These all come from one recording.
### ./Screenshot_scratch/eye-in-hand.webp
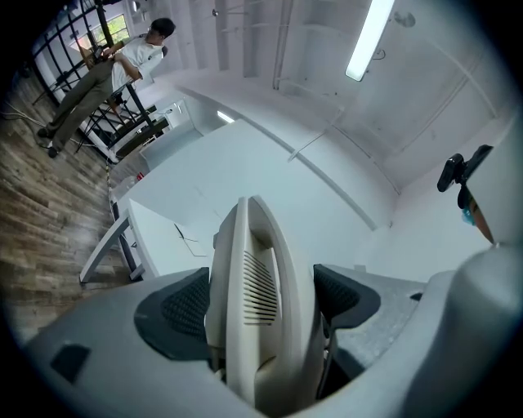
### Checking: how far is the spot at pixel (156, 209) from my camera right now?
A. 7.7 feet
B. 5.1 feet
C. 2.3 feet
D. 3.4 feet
D

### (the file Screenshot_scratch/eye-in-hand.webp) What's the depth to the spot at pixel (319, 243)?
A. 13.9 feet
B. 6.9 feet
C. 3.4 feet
C

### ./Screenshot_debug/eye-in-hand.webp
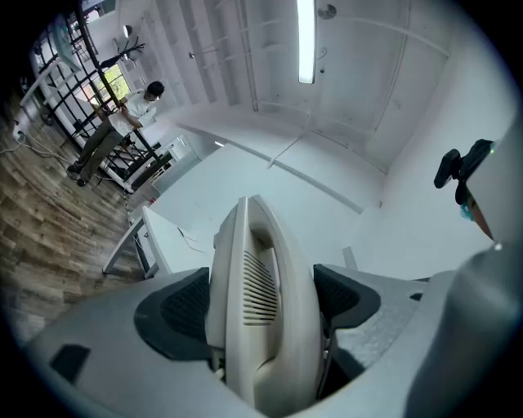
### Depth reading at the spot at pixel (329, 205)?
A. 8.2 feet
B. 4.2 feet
B

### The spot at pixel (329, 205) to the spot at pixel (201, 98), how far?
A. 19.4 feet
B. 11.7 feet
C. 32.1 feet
A

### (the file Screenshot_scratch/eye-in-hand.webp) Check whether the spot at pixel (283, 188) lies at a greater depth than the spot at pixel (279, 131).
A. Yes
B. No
B

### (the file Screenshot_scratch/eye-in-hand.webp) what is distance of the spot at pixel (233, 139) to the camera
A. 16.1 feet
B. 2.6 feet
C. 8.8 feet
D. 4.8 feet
D

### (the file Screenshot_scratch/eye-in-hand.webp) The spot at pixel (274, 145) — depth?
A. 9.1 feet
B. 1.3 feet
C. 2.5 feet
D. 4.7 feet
D

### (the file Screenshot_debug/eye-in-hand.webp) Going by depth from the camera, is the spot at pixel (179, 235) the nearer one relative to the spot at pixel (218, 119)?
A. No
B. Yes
B

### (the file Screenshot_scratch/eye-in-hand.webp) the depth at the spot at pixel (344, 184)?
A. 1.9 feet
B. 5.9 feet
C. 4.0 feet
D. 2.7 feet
C

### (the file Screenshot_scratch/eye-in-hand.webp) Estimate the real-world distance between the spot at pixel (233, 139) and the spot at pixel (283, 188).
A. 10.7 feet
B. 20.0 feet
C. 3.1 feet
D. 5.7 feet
C

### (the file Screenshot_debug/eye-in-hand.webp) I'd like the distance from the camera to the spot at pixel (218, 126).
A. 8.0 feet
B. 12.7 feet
A

